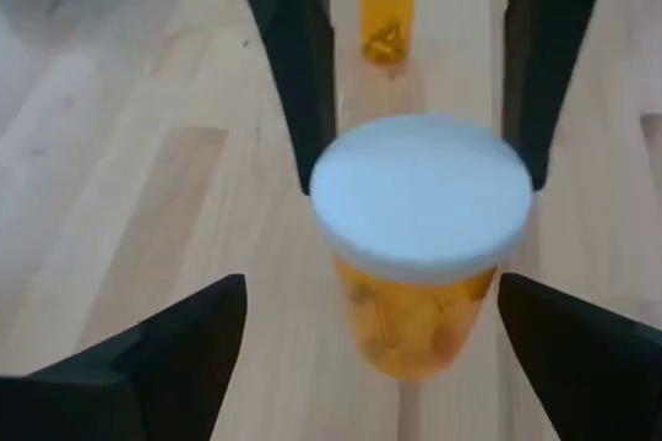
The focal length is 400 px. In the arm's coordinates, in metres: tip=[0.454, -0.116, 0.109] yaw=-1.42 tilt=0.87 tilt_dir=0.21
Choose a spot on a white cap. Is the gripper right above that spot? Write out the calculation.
White cap: pixel (421, 195)
Where the gripper would land: (375, 293)
Gap right in the picture ≈ 0.009 m
Gap up in the picture ≈ 0.006 m
Picture right, in the arm's axes = (cos(yaw), sin(yaw)) = (cos(-1.42), sin(-1.42)) = (0.150, -0.989)
Picture up, in the arm's axes = (-sin(yaw), cos(yaw)) = (0.989, 0.150)
Move = gap right × picture right + gap up × picture up = 0.009 × (0.150, -0.989) + 0.006 × (0.989, 0.150) = (0.007, -0.008) m
New position = tip + move = (0.454, -0.116) + (0.007, -0.008) = (0.461, -0.124) m
Length of the move = √(0.007² + (-0.008)²) = 0.011 m
Lined up (within 0.02 m)? 0.011 < 0.02, so yes
